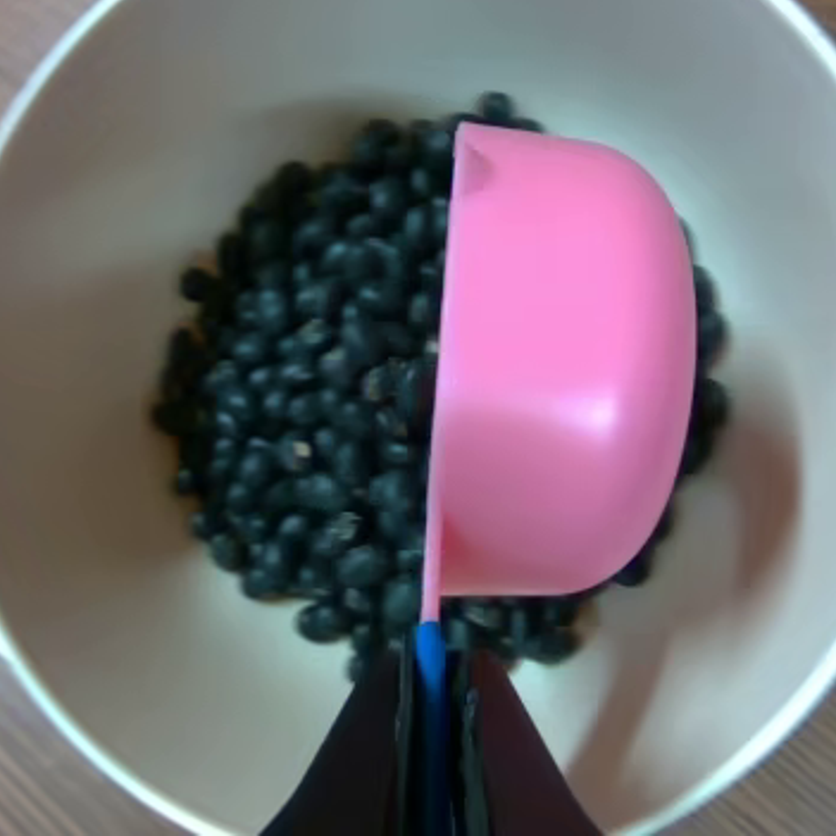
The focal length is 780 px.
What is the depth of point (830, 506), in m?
0.128
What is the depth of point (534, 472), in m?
0.092
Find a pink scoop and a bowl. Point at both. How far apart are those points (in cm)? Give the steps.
Pink scoop: at (565, 384), depth ≈ 9.1 cm
Bowl: at (215, 77), depth ≈ 16.0 cm
Gap across the image ≈ 9.0 cm
Depth gap = 16.0 − 9.1 = 6.9 cm
Distance = √(gap across the image² + depth gap²) = √(9.0² + 6.9²) = 11.3 cm
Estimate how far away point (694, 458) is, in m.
0.168
